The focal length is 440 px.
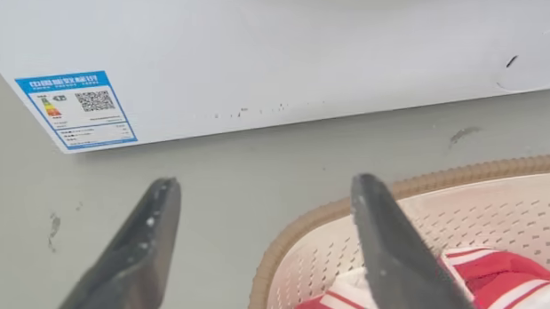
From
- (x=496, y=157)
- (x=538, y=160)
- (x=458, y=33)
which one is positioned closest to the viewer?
(x=538, y=160)

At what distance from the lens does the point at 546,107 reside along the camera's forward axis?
514mm

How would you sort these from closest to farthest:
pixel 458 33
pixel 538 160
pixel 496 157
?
1. pixel 538 160
2. pixel 458 33
3. pixel 496 157

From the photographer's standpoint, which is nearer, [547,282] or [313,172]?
[547,282]

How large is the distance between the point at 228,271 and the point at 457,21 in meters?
0.301

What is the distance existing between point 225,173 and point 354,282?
17.9cm

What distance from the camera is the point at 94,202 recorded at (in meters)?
0.450

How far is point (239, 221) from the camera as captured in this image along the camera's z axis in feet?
1.444

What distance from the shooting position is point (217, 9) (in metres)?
0.311

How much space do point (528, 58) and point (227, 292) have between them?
372mm

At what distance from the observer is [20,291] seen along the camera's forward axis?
0.404 m

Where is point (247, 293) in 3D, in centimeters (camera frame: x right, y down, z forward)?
(-2.6, 12.9, 40.2)

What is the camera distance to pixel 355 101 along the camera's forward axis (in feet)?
1.478

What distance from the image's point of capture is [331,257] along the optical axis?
0.344m

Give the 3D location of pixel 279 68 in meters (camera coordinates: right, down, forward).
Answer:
(0.004, -0.074, 0.381)

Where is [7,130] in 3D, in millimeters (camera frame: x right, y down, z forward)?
(-304, -27, 495)

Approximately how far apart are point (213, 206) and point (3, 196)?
8.70 inches

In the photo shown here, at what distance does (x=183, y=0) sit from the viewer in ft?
0.983

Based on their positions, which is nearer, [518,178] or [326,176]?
[518,178]

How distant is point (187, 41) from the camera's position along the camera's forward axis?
335mm

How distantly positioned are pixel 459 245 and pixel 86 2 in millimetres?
356

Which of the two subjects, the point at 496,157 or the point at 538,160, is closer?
the point at 538,160

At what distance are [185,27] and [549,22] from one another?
319 millimetres
